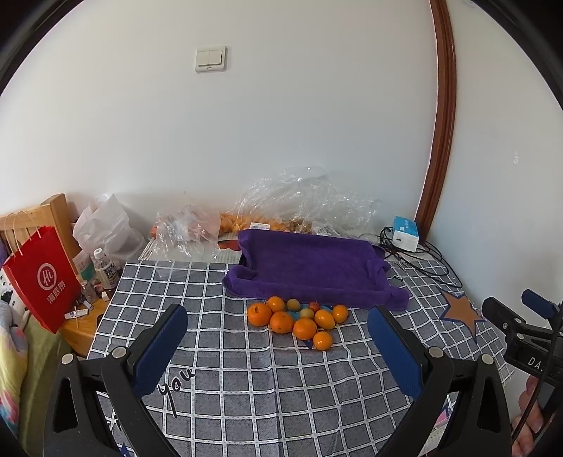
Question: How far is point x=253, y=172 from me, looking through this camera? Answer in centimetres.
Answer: Along the camera's viewing axis, point x=253, y=172 is 62.6 centimetres out.

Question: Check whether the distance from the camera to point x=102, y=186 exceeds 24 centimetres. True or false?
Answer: true

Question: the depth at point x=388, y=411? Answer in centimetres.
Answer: The estimated depth of point x=388, y=411 from the camera is 22.0 centimetres.

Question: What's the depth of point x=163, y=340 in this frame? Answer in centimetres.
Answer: In this image, the depth of point x=163, y=340 is roughly 7.6 centimetres.

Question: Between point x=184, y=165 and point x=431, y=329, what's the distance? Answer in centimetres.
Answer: Straight-line distance, point x=184, y=165 to point x=431, y=329: 77.5 centimetres.

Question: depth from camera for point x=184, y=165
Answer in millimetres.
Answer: Seen from the camera, point x=184, y=165 lies at a depth of 590 millimetres.

